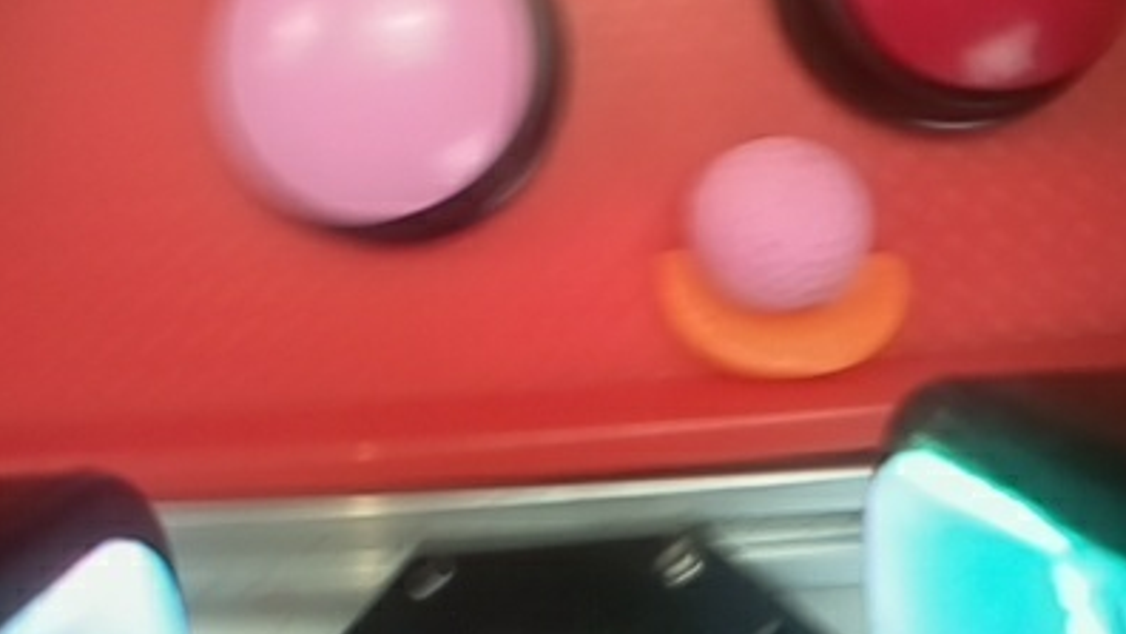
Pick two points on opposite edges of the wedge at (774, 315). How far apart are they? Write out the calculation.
Actual size ≈ 5.8 cm
Endpoints: (663, 314), (905, 318)
Apparent size = √((905 − 663)² + (318 − 314)²) = 242 px
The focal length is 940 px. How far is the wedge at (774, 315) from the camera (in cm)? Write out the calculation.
Depth = focal length × actual size / apparent size = 940 × 5.8 / 242 = 22.5 cm
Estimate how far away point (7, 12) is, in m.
0.240
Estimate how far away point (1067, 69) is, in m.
0.207
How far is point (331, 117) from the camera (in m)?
0.204
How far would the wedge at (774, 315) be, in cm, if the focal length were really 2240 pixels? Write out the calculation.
Depth = focal length × actual size / apparent size = 2240 × 5.8 / 242 = 53.7 cm
